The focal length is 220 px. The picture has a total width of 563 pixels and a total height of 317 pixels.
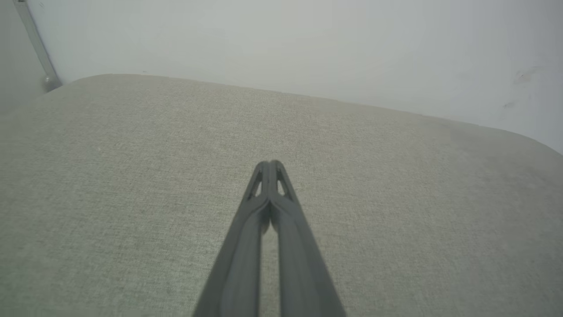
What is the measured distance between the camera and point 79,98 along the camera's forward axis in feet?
1.061

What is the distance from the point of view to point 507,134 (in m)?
0.464

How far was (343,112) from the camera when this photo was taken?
410 mm

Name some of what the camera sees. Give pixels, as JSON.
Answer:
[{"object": "grey strip", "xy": [38, 44]}]

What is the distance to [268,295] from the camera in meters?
0.154

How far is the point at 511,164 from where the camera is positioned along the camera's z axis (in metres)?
0.341

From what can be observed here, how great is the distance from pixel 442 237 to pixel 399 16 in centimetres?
53.3

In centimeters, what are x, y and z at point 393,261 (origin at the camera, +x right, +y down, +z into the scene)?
(10.1, 9.9, 18.7)

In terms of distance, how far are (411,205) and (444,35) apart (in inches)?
21.59

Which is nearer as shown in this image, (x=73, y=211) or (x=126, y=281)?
(x=126, y=281)

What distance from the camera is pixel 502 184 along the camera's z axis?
0.291 metres

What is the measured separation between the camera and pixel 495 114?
2.200 feet

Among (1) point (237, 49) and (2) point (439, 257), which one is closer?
(2) point (439, 257)

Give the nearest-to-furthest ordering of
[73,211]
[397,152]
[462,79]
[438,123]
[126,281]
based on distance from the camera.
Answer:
[126,281] → [73,211] → [397,152] → [438,123] → [462,79]

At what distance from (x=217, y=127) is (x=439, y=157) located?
1.084 feet

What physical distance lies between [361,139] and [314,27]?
1.169ft

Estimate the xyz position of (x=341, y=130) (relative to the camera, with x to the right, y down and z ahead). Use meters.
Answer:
(0.097, -0.031, 0.340)

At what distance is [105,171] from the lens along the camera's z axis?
0.213m
